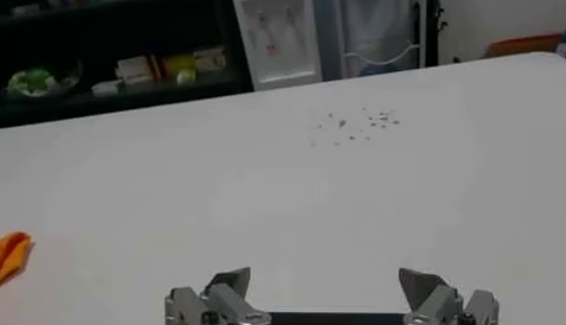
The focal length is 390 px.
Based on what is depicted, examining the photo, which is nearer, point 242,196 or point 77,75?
point 242,196

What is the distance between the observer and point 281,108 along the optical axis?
0.587 metres

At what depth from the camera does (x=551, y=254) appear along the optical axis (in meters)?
0.277

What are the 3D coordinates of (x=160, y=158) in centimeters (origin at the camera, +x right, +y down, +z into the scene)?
(-16.1, -0.5, 52.5)

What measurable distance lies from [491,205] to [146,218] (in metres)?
0.341

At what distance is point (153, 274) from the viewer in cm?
34.4

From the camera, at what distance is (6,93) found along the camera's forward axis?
1908mm

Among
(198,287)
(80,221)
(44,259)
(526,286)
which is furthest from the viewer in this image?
(80,221)

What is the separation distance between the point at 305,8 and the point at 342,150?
120.7 centimetres

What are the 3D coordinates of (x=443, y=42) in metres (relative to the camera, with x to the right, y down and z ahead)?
(0.795, -0.595, 1.906)

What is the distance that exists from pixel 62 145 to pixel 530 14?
6.727 ft

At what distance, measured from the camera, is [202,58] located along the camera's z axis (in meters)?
1.889

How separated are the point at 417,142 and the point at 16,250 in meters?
0.438

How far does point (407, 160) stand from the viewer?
1.364 ft

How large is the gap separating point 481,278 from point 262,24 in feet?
4.748

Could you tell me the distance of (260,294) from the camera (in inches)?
11.84

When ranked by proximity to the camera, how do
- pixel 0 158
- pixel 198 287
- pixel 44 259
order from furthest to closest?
pixel 0 158, pixel 44 259, pixel 198 287

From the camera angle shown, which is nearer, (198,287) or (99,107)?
(198,287)

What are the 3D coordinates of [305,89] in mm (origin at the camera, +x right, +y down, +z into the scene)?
(37, -117, 633)

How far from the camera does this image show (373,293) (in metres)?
0.281

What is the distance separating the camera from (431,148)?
1.393 ft

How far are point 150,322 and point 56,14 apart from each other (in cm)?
179.2

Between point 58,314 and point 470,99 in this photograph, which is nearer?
point 58,314
